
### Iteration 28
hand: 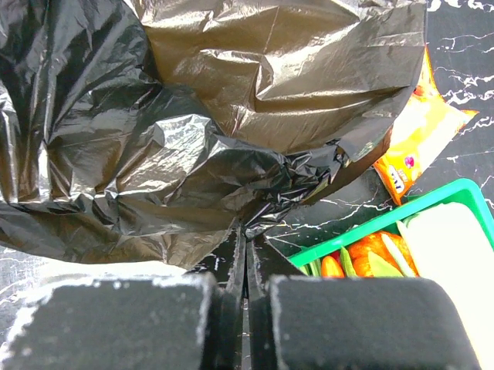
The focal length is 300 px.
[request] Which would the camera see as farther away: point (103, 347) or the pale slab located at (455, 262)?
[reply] pale slab located at (455, 262)
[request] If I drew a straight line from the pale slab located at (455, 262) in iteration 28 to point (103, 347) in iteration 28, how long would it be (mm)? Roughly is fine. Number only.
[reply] 371
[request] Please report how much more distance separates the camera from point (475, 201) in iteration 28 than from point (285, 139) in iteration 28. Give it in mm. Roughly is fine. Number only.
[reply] 207

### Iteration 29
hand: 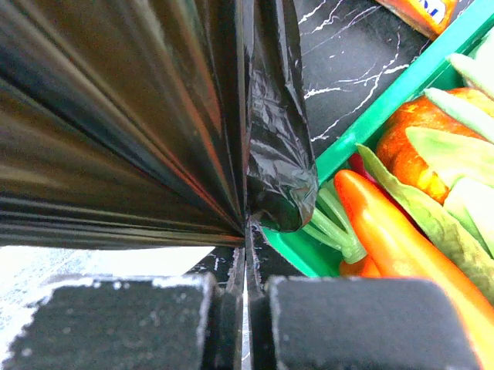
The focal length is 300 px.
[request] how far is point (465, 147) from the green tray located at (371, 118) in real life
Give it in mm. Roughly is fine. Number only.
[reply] 47

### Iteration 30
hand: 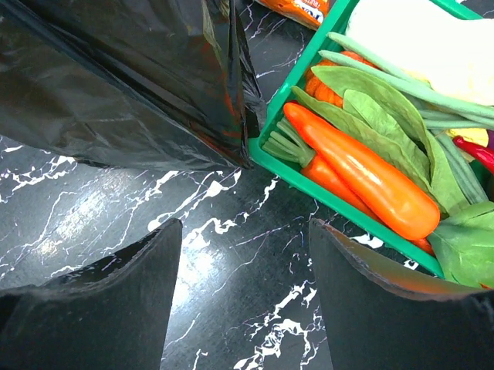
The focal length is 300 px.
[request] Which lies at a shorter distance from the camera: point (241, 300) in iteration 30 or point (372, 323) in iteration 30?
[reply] point (372, 323) in iteration 30
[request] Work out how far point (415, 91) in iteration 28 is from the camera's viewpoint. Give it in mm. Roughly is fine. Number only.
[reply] 345
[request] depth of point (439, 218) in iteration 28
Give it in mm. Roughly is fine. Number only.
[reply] 325
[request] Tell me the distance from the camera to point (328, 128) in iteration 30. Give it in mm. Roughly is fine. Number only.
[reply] 278
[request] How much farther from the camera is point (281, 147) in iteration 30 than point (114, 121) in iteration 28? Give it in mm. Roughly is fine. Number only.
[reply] 211
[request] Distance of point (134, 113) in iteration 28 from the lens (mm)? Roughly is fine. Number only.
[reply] 105
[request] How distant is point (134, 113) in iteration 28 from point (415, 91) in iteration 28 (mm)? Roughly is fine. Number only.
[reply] 344
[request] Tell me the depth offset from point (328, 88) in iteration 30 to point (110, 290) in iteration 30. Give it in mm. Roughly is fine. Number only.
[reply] -215
